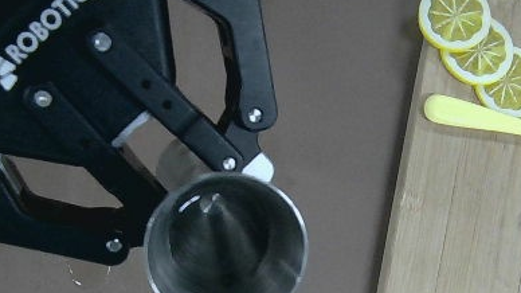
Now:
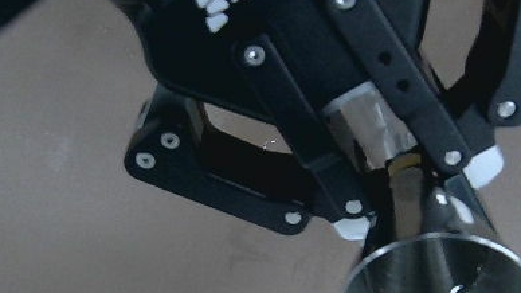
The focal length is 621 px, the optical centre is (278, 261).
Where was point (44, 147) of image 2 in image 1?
out of view
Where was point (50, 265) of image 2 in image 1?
out of view
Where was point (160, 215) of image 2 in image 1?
out of view
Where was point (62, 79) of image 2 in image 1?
out of view
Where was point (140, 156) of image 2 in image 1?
out of view
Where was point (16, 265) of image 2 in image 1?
out of view
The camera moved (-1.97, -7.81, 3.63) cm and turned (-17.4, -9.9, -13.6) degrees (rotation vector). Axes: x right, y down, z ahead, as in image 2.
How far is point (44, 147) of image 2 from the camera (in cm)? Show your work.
Same point in image 1: out of view, so can't triangulate
Estimated depth ≈ 42.9 cm
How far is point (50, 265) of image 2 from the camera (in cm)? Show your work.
Same point in image 1: out of view, so can't triangulate
Estimated depth ≈ 45.1 cm
